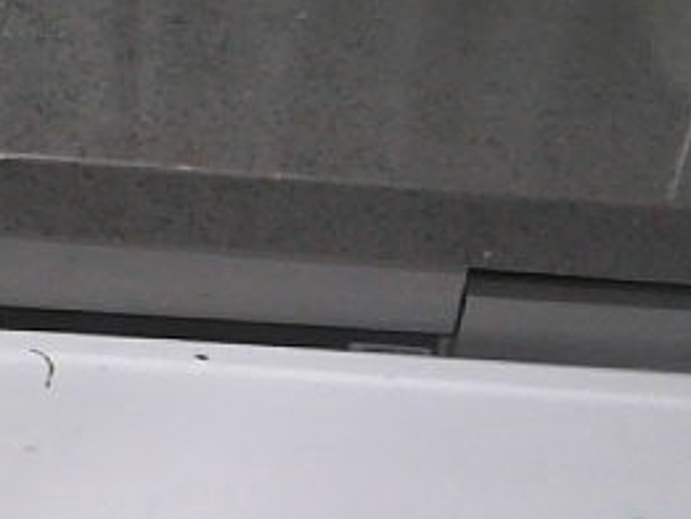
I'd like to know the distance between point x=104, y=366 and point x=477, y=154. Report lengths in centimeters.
18.8 centimetres.
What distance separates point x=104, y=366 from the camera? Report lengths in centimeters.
57.2 centimetres.
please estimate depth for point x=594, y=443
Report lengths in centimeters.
57.2 centimetres.
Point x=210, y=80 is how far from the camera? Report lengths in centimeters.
60.7 centimetres.
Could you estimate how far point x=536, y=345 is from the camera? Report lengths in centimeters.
61.7 centimetres.
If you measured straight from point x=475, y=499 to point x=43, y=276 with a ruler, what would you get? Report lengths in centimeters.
21.2 centimetres.
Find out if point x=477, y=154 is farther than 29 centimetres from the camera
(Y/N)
Y.
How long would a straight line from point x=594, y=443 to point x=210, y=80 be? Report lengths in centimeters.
23.7 centimetres.
